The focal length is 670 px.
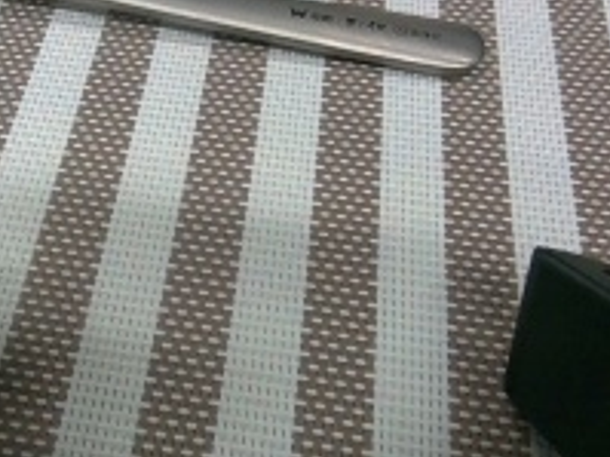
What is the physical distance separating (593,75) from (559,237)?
40 millimetres

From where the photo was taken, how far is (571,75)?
143 mm

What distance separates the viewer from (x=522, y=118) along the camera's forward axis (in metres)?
0.135

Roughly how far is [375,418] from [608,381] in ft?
0.112

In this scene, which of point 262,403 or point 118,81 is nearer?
point 262,403

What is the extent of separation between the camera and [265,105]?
0.128 metres

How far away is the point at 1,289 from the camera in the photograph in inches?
3.99

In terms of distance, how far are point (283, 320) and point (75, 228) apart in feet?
0.126

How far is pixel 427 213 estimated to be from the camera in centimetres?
12.1

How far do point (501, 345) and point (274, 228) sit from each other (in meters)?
0.040

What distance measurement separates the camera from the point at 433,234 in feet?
0.391

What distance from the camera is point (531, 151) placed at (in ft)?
0.430

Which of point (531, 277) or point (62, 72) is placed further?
point (62, 72)

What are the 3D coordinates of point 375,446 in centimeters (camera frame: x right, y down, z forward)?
(1.0, 3.2, 9.9)

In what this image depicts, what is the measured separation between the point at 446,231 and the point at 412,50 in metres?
0.039

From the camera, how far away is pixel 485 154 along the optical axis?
0.129m

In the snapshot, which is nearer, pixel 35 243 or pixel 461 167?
pixel 35 243

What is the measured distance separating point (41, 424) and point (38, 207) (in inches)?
1.51

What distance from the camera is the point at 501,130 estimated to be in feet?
0.436

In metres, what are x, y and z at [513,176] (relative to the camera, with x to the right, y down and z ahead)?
(0.036, -0.009, 0.128)

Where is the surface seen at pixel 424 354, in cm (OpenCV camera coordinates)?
(1.8, 2.0, 10.7)
